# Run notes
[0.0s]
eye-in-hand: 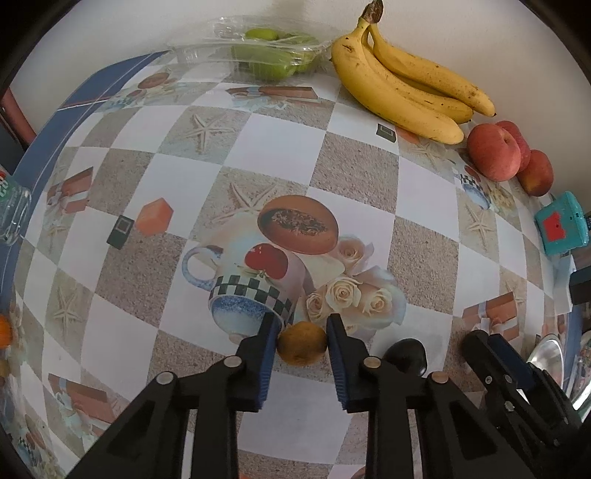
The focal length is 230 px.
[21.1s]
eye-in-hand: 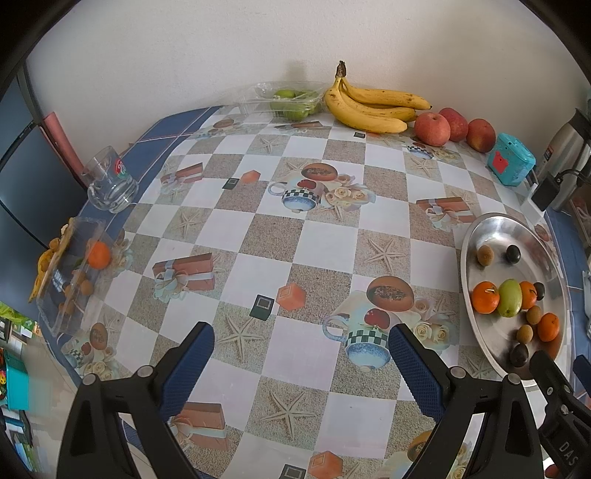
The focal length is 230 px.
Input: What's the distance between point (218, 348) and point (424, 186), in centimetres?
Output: 35.1 centimeters
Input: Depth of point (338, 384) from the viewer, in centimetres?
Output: 18.7 centimeters
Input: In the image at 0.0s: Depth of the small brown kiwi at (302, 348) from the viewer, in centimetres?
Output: 10.7 centimeters
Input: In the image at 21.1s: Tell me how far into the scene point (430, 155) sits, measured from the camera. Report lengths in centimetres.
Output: 32.9 centimeters
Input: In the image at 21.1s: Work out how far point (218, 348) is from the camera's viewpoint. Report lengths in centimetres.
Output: 21.1 centimeters
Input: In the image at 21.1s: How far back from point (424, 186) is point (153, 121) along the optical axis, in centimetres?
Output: 27.3 centimeters
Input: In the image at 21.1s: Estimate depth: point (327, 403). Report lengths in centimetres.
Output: 17.9 centimeters
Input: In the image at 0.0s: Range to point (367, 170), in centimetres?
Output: 16.5 centimeters
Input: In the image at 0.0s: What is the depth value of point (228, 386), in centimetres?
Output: 6.5 centimeters
